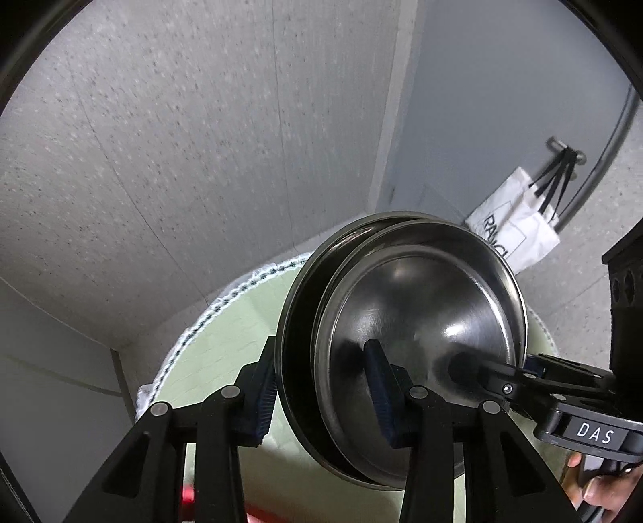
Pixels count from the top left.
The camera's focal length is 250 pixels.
Input: If I'm looking through this camera, how far away is point (302,70), in centimeters? Just the number.
Output: 58.7
Input: I want to know how far point (353,361) is from the camera. Measure in centimeters. Just the number.
Output: 12.3
Input: What's the range from the camera to point (134,367), in centimeters? Just the number.
Output: 112.9
